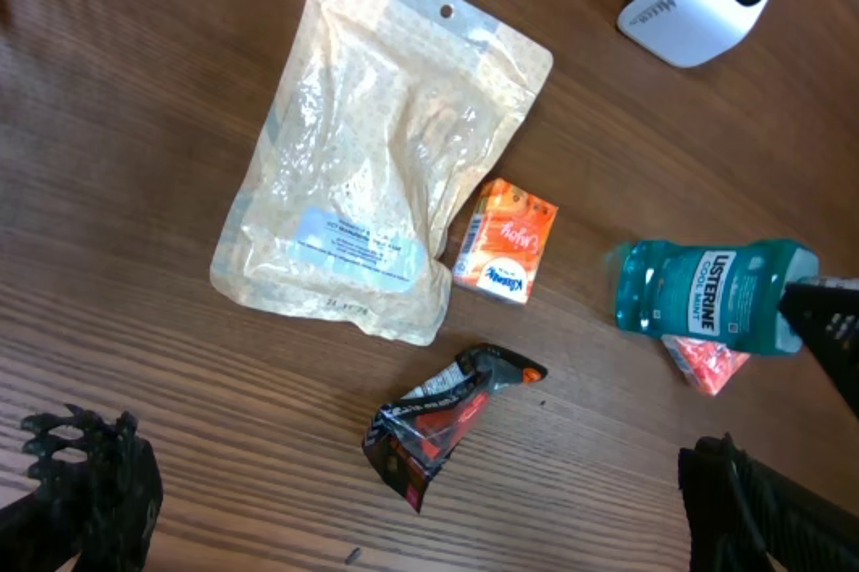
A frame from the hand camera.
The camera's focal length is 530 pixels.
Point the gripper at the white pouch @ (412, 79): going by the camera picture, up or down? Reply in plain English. Up, in the camera frame.
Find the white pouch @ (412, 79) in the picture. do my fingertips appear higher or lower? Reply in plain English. In the picture, the fingertips appear lower than the white pouch @ (412, 79).
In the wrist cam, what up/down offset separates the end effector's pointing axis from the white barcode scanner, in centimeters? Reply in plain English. It's 7.5 cm up.
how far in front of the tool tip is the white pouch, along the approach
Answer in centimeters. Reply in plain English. About 27.1 cm.
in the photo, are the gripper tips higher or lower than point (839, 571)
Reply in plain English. The gripper tips are higher in the photo.
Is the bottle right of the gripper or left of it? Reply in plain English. Confirmed: right.
